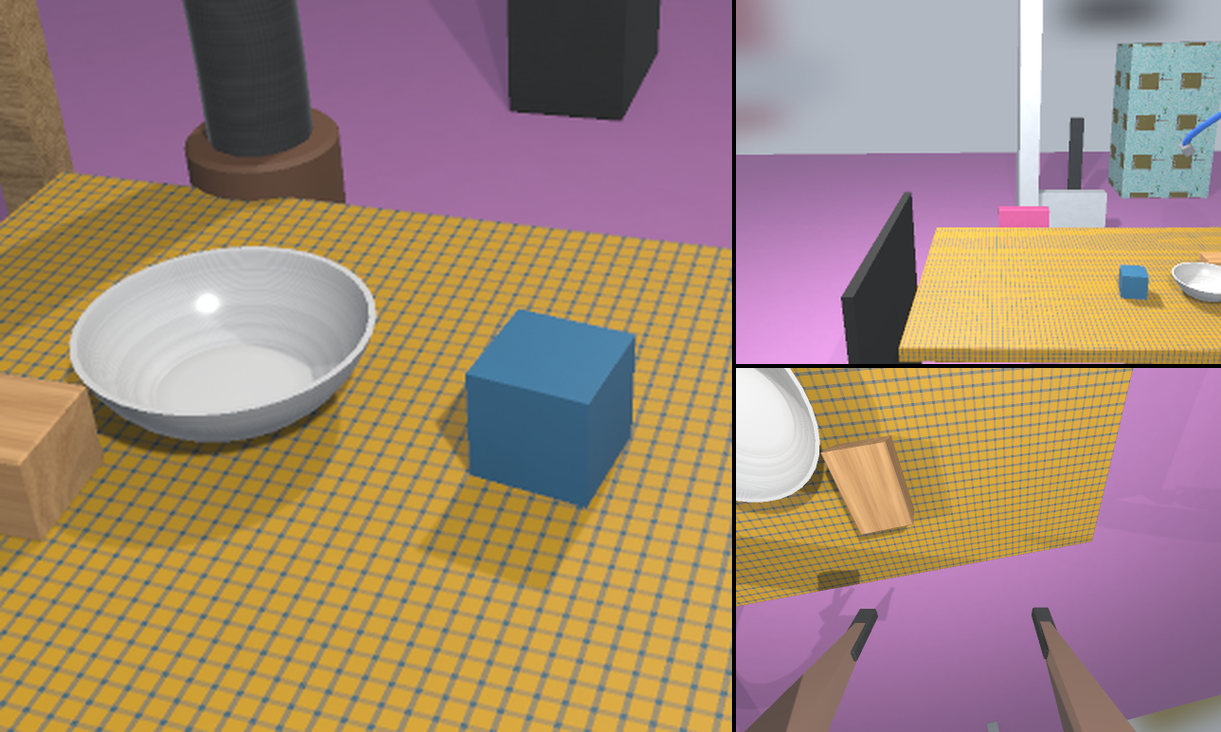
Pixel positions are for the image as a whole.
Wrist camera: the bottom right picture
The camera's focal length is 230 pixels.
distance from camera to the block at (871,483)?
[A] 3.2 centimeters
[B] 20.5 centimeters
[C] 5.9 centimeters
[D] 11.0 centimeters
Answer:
B
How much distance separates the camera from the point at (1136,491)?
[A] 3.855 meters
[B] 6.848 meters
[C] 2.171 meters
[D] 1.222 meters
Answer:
D
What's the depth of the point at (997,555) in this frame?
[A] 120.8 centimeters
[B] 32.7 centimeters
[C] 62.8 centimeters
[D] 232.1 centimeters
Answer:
B
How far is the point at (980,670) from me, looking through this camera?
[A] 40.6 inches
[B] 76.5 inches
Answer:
B
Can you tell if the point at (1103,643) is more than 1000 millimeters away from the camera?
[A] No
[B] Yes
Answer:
B
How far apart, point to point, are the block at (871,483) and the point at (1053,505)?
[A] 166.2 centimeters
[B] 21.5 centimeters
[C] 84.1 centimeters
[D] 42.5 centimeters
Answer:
B
